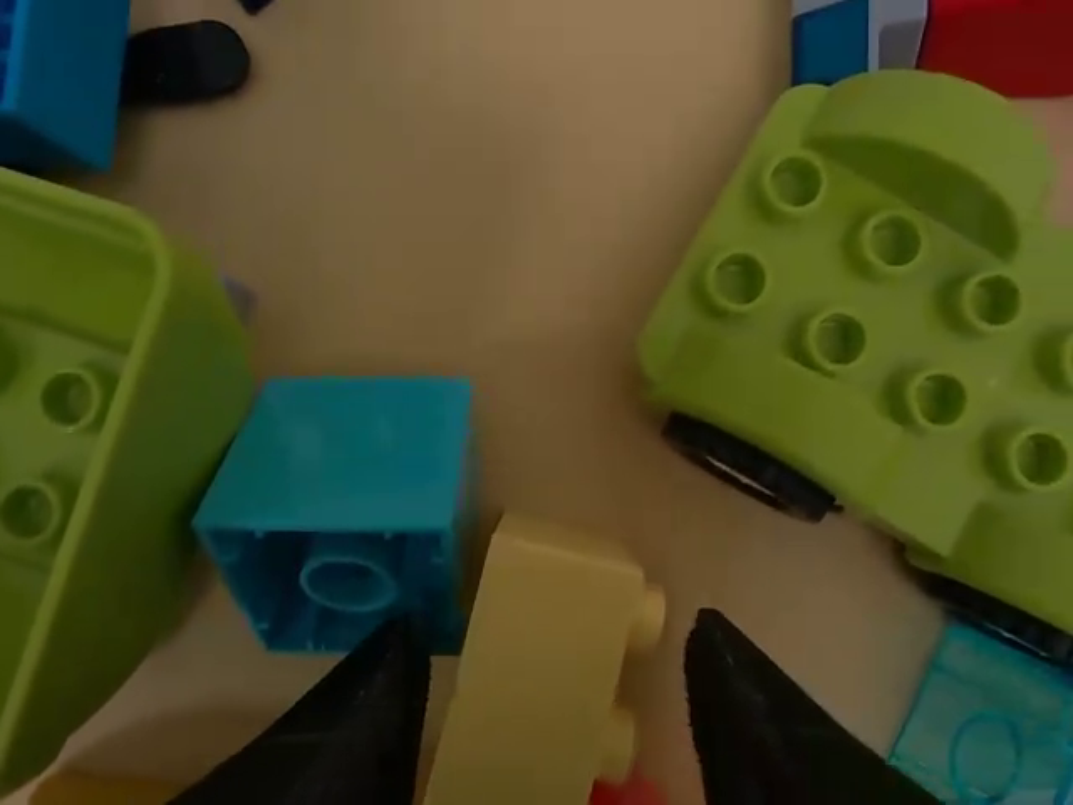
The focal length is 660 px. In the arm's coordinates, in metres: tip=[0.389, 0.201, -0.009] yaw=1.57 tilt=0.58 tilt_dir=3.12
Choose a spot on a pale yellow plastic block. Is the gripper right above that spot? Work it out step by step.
Pale yellow plastic block: pixel (539, 664)
Going straight down, the gripper lands at: (554, 646)
Error right in the picture ≈ -0.002 m
Error up in the picture ≈ 0.001 m
Picture right, in the arm's axes = (cos(yaw), sin(yaw)) = (cos(1.57), sin(1.57)) = (0.001, 1.000)
Picture up, in the arm's axes = (-sin(yaw), cos(yaw)) = (-1.000, 0.001)
Move = error right × picture right + error up × picture up = -0.002 × (0.001, 1.000) + 0.001 × (-1.000, 0.001) = (-0.001, -0.002) m
New position = tip + move = (0.389, 0.201) + (-0.001, -0.002) = (0.388, 0.199) m
Length of the move = √((-0.001)² + (-0.002)²) = 0.002 m
Lined up (within 0.02 m)? 0.002 < 0.02, so yes
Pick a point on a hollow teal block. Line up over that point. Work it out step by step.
Hollow teal block: pixel (349, 445)
Going straight down, the gripper lands at: (554, 646)
Error right in the picture ≈ -0.028 m
Error up in the picture ≈ 0.029 m
Picture right, in the arm's axes = (cos(yaw), sin(yaw)) = (cos(1.57), sin(1.57)) = (0.001, 1.000)
Picture up, in the arm's axes = (-sin(yaw), cos(yaw)) = (-1.000, 0.001)
Move = error right × picture right + error up × picture up = -0.028 × (0.001, 1.000) + 0.029 × (-1.000, 0.001) = (-0.029, -0.028) m
New position = tip + move = (0.389, 0.201) + (-0.029, -0.028) = (0.360, 0.173) m
Length of the move = √((-0.029)² + (-0.028)²) = 0.040 m
Lined up already (within 0.02 m)? 0.040 ≥ 0.02, so no
